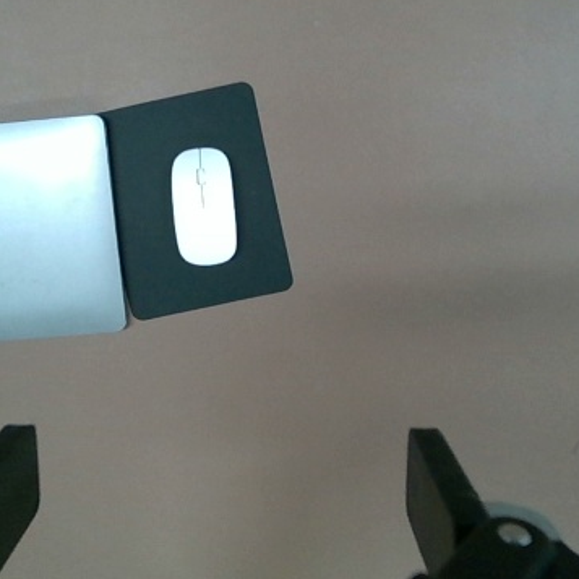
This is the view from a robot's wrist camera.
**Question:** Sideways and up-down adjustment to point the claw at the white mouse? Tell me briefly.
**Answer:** It needs 4.9 centimetres left and 6.5 centimetres up.

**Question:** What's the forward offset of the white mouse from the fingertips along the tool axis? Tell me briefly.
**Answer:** The white mouse is 44.2 centimetres ahead.

